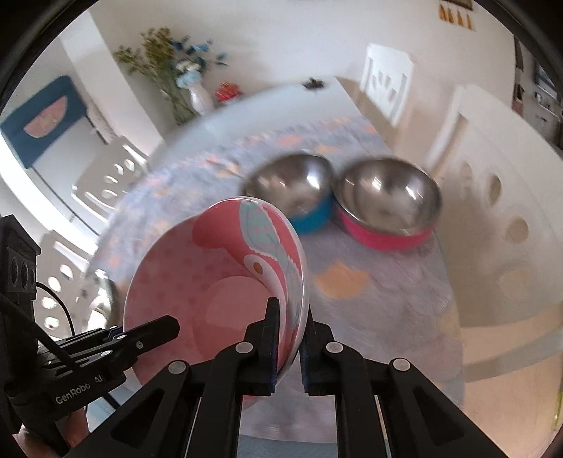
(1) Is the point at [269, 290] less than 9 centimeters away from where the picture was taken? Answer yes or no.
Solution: no
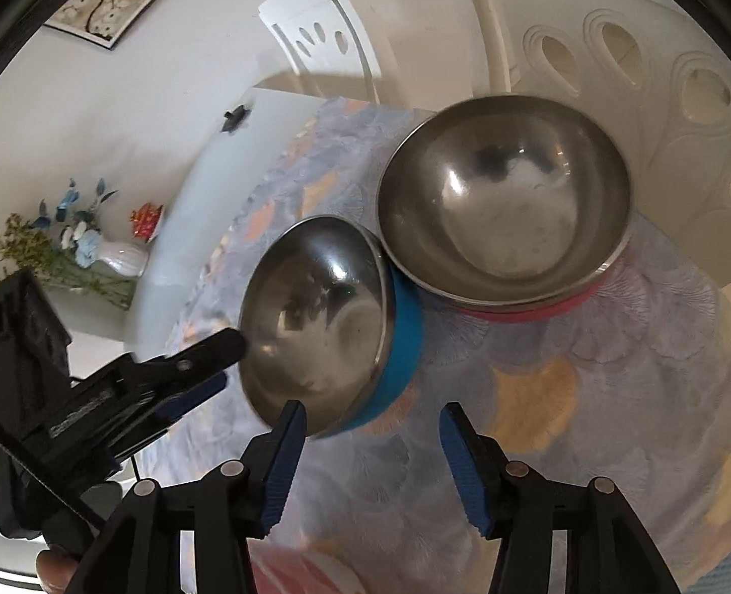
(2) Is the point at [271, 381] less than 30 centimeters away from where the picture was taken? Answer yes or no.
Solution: yes
